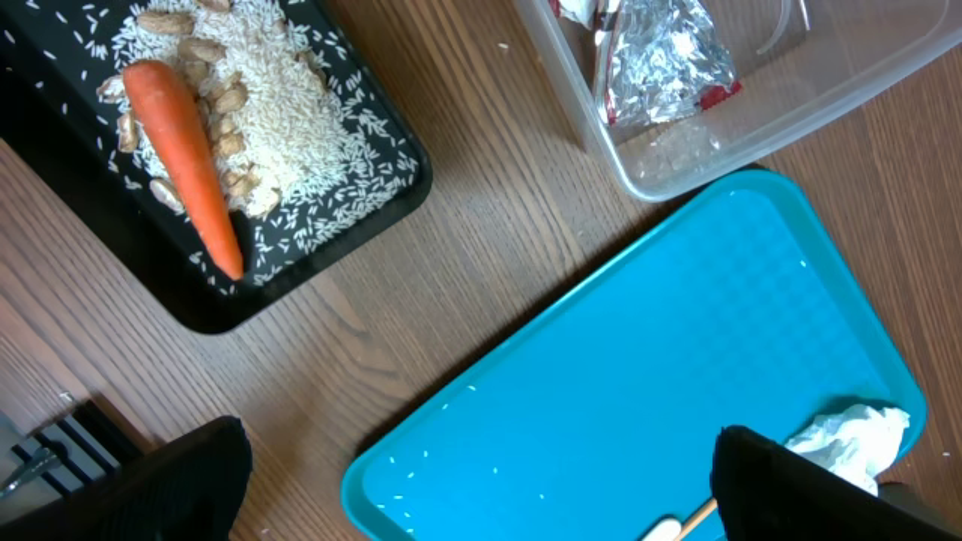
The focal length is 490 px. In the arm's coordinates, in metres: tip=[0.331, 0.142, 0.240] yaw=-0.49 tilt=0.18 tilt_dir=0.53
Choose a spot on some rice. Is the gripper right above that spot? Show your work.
Rice: pixel (302, 151)
Spot straight below the gripper: (448, 211)
Offset right in the image ≈ -0.091 m
Offset up in the image ≈ 0.041 m
Image right, in the arm's axes = (cos(yaw), sin(yaw)) = (cos(-0.49), sin(-0.49)) = (0.882, -0.471)
Image up, in the arm's axes = (-sin(yaw), cos(yaw)) = (0.471, 0.882)
Move = offset right × image right + offset up × image up = -0.091 × (0.882, -0.471) + 0.041 × (0.471, 0.882) = (-0.061, 0.079) m
Goal = tip + move = (0.331, 0.142) + (-0.061, 0.079) = (0.270, 0.221) m
Distance to move = √((-0.061)² + 0.079²) = 0.100 m
Lined up (within 0.02 m)? 0.100 ≥ 0.02, so no
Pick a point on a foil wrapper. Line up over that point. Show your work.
Foil wrapper: pixel (663, 66)
Spot straight below the gripper: (448, 211)
Offset right in the image ≈ 0.125 m
Offset up in the image ≈ 0.091 m
Image right, in the arm's axes = (cos(yaw), sin(yaw)) = (cos(-0.49), sin(-0.49)) = (0.882, -0.471)
Image up, in the arm's axes = (-sin(yaw), cos(yaw)) = (0.471, 0.882)
Move = offset right × image right + offset up × image up = 0.125 × (0.882, -0.471) + 0.091 × (0.471, 0.882) = (0.153, 0.021) m
Goal = tip + move = (0.331, 0.142) + (0.153, 0.021) = (0.484, 0.163) m
Distance to move = √(0.153² + 0.021²) = 0.154 m
Lined up before moving (within 0.02 m)? 0.154 ≥ 0.02, so no
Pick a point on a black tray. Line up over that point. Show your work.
Black tray: pixel (155, 242)
Spot straight below the gripper: (448, 211)
Offset right in the image ≈ -0.190 m
Offset up in the image ≈ -0.016 m
Image right, in the arm's axes = (cos(yaw), sin(yaw)) = (cos(-0.49), sin(-0.49)) = (0.882, -0.471)
Image up, in the arm's axes = (-sin(yaw), cos(yaw)) = (0.471, 0.882)
Move = offset right × image right + offset up × image up = -0.190 × (0.882, -0.471) + (-0.016) × (0.471, 0.882) = (-0.175, 0.075) m
Goal = tip + move = (0.331, 0.142) + (-0.175, 0.075) = (0.156, 0.217) m
Distance to move = √((-0.175)² + 0.075²) = 0.190 m
Lined up before moving (within 0.02 m)? 0.190 ≥ 0.02, so no
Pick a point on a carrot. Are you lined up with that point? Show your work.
Carrot: pixel (161, 99)
Spot straight below the gripper: (448, 211)
Offset right in the image ≈ -0.155 m
Offset up in the image ≈ 0.070 m
Image right, in the arm's axes = (cos(yaw), sin(yaw)) = (cos(-0.49), sin(-0.49)) = (0.882, -0.471)
Image up, in the arm's axes = (-sin(yaw), cos(yaw)) = (0.471, 0.882)
Move = offset right × image right + offset up × image up = -0.155 × (0.882, -0.471) + 0.070 × (0.471, 0.882) = (-0.104, 0.135) m
Goal = tip + move = (0.331, 0.142) + (-0.104, 0.135) = (0.227, 0.277) m
Distance to move = √((-0.104)² + 0.135²) = 0.170 m
Lined up (within 0.02 m)? 0.170 ≥ 0.02, so no
